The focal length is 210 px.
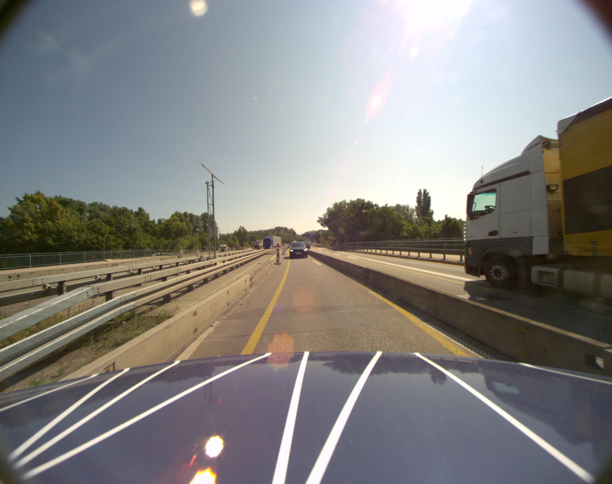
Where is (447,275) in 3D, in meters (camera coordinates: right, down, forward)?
(5.71, 1.27, 8.74)

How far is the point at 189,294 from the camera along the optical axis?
682cm

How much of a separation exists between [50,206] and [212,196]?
3580cm

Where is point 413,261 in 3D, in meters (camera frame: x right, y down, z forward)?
(6.93, 1.14, 13.98)

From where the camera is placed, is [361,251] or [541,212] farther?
[361,251]

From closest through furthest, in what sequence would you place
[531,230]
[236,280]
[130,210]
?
[531,230] → [236,280] → [130,210]

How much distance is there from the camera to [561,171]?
14.9ft

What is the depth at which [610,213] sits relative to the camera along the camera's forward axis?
385 centimetres

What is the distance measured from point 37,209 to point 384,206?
51.2 metres

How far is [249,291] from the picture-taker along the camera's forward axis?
706cm

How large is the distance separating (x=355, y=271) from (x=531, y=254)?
5.07 metres

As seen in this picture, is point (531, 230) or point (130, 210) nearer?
point (531, 230)

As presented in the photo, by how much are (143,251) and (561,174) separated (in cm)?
4338

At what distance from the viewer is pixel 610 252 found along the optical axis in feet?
12.7

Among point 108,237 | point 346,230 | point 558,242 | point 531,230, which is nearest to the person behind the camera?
point 558,242

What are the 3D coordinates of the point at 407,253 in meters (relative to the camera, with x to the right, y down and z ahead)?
(8.77, 0.84, 18.87)

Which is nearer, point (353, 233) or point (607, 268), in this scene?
point (607, 268)

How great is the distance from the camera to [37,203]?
98.0ft

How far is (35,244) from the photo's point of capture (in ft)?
91.0

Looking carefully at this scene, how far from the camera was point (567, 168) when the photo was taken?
4.40 m

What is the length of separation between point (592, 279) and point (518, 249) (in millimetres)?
1457

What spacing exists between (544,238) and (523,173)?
5.50ft

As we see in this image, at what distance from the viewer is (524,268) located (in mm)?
5395
